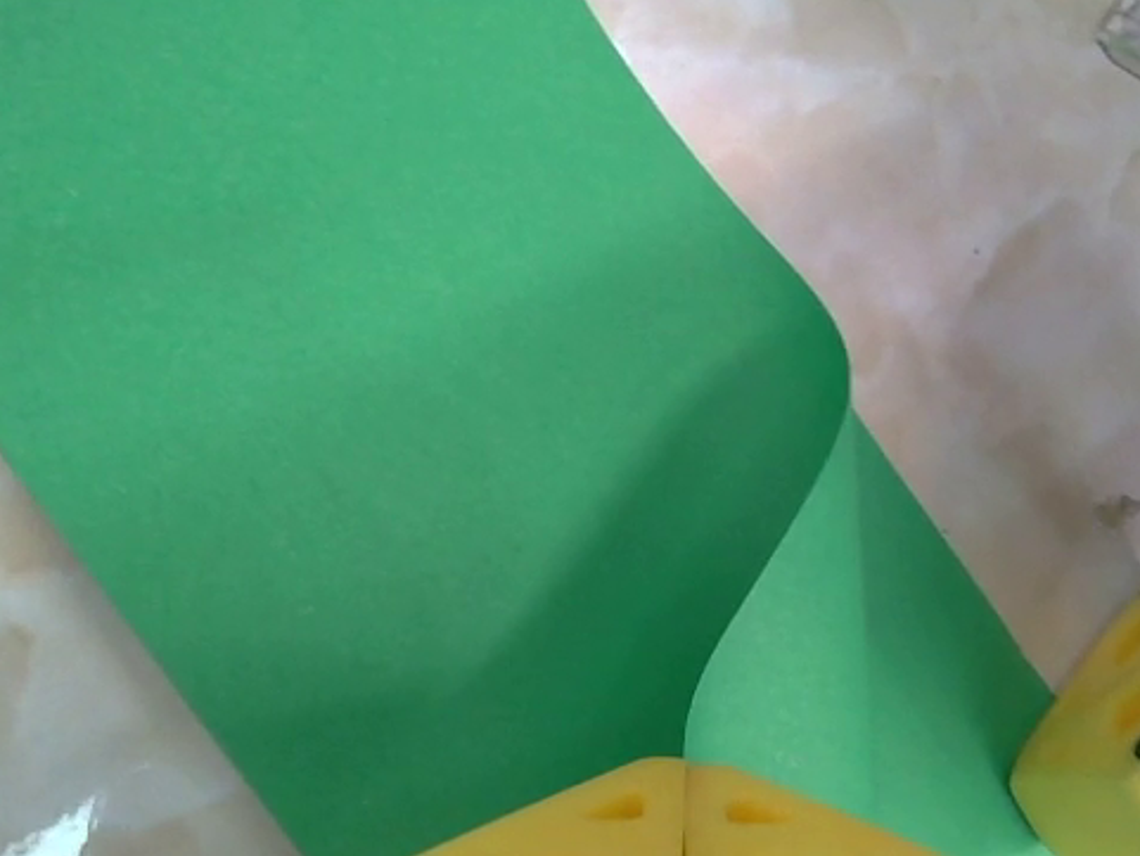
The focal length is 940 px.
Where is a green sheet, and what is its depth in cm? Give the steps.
Position in the image: (418, 397)
Edge pixels: (160, 658), (748, 226)
Size in pixels = √((748 − 160)² + (658 − 226)²) = 730 px
Actual size ≈ 9.5 cm
Depth = focal length × actual size ÷ size in pixels = 940 × 9.5 ÷ 730 = 12.2 cm
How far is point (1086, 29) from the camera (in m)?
0.178
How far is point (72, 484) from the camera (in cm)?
10.0
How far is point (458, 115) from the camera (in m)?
0.125
